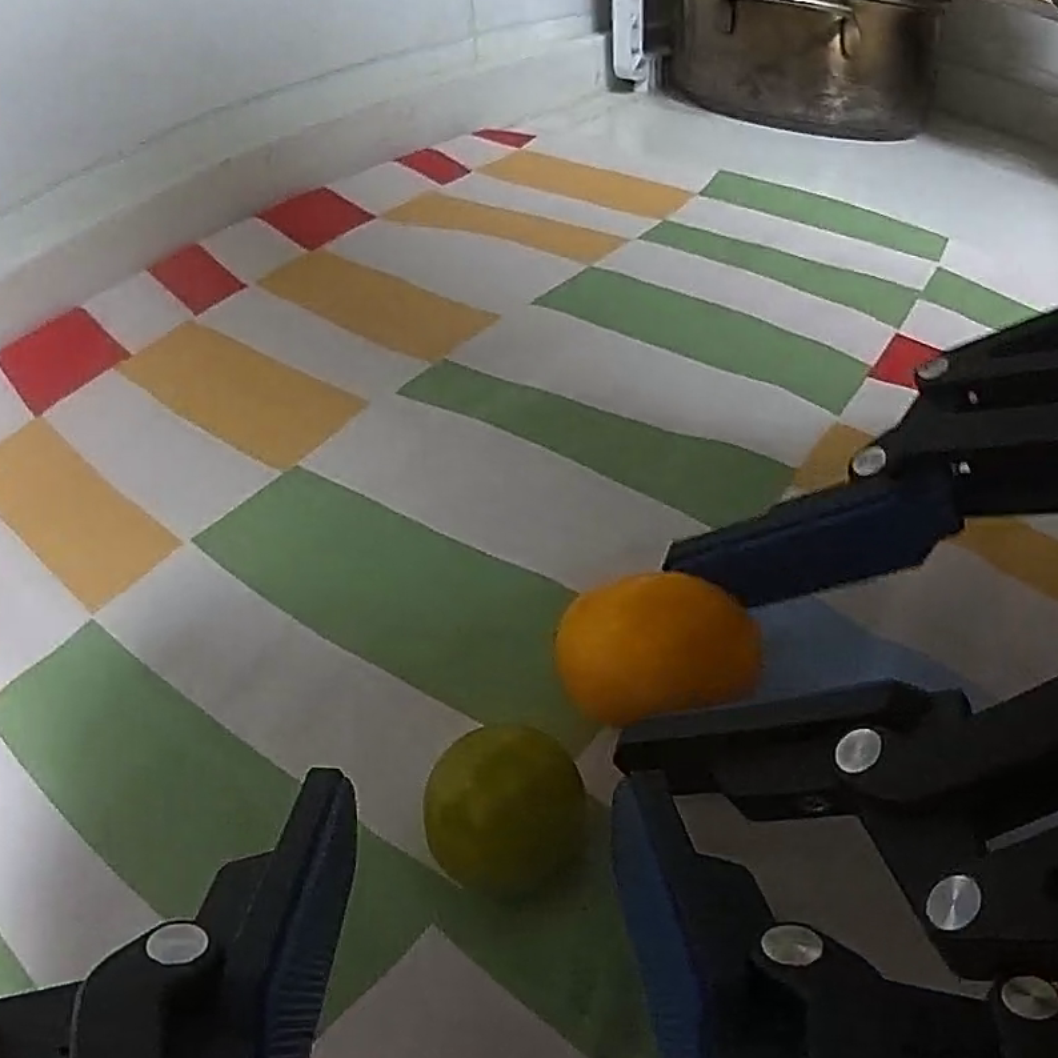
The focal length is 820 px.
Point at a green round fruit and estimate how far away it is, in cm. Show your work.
Position in the image: (503, 794)
Endpoints: (505, 725), (505, 900)
Apparent span = 900 − 725 = 175 px
Real span ≈ 2.9 cm
Distance = focal length × real span ÷ apparent span = 820 × 2.9 ÷ 175 = 13.6 cm
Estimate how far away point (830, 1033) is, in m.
0.061
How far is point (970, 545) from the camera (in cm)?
18.2
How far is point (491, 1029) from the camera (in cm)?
11.8
